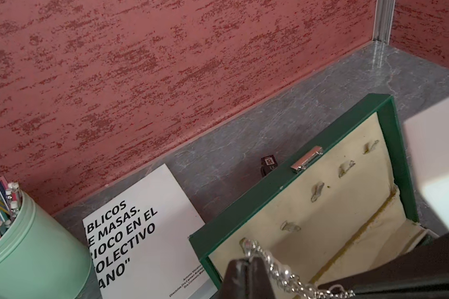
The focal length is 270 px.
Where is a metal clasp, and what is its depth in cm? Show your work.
Location: (316, 152)
Endpoints: (294, 171), (322, 147)
Apparent size = √((322 - 294)² + (171 - 147)²) = 37 px
Real size ≈ 3.3 cm
Depth = focal length · real size / apparent size = 270 · 3.3 / 37 = 24.1 cm
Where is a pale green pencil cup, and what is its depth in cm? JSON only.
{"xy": [30, 273], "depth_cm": 33.6}
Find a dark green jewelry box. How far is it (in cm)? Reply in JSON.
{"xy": [213, 235], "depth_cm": 20.9}
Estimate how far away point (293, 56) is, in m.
0.677
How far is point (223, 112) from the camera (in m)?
0.645
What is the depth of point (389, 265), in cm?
12.7
